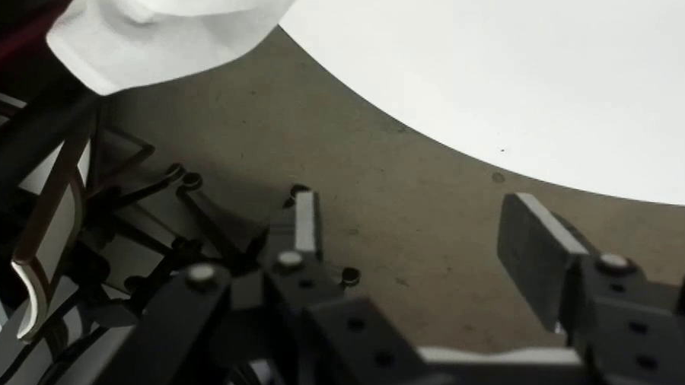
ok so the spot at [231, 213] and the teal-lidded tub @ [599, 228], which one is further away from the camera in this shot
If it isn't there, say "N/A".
N/A
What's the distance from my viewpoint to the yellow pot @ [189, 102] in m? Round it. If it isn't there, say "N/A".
N/A
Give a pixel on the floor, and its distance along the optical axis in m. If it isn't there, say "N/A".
[413, 216], 1.9 metres
